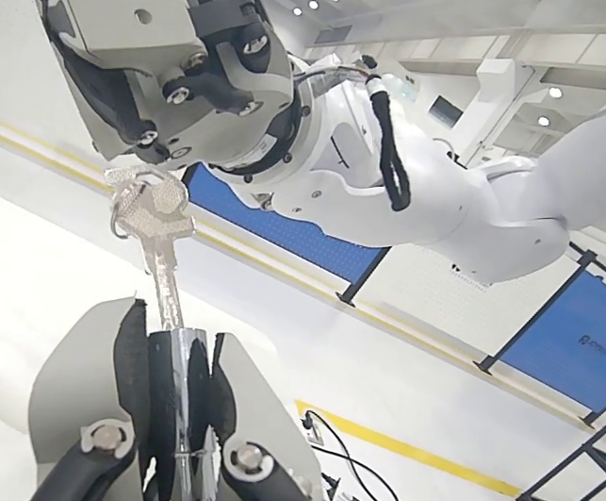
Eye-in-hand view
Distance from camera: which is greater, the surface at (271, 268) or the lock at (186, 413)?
surface at (271, 268)

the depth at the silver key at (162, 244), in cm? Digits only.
12

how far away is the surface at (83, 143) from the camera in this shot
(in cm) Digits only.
281

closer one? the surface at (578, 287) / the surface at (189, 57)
surface at (189, 57)

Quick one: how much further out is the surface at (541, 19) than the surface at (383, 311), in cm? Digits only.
121

